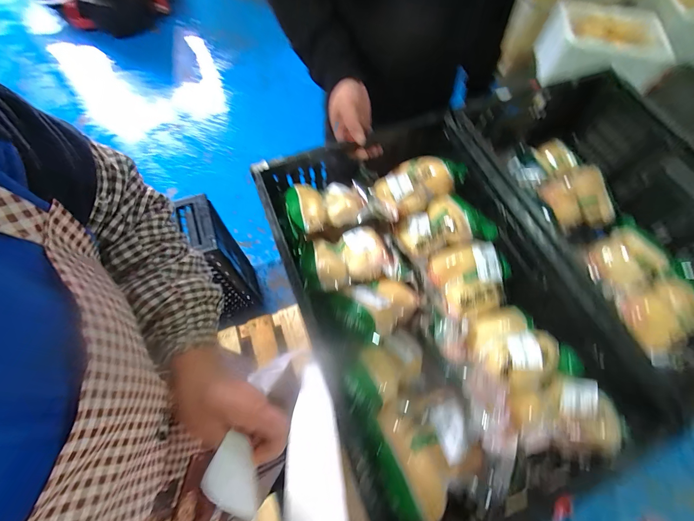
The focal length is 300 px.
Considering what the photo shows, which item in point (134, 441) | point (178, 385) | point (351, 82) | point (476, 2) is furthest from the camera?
point (476, 2)

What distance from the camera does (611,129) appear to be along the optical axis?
2.292ft

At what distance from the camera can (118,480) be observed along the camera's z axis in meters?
0.192

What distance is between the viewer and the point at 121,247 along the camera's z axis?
0.290 meters

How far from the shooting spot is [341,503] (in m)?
0.341

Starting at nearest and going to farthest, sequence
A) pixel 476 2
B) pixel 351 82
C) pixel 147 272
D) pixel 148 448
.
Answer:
pixel 148 448 → pixel 147 272 → pixel 351 82 → pixel 476 2

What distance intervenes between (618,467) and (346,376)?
1.103ft

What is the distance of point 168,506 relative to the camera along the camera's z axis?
0.320 metres

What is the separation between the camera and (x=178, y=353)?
11.07 inches

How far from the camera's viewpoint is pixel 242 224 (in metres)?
1.597

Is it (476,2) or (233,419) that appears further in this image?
(476,2)

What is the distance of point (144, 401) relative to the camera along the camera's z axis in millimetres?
213

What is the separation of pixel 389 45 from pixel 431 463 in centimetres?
89.9

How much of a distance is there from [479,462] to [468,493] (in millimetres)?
39

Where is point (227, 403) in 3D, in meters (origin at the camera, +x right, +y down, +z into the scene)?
(-0.107, 0.128, 0.270)

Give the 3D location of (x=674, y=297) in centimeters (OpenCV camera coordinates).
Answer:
(64.9, 7.3, 59.7)

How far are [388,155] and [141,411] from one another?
59.9 centimetres

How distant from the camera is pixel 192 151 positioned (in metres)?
1.775

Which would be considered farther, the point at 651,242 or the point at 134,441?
the point at 651,242

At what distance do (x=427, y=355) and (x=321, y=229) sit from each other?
0.281 m

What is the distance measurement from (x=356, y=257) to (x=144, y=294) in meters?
0.307

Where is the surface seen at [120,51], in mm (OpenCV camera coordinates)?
(-1566, -1446, 2088)

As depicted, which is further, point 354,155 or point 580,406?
point 354,155
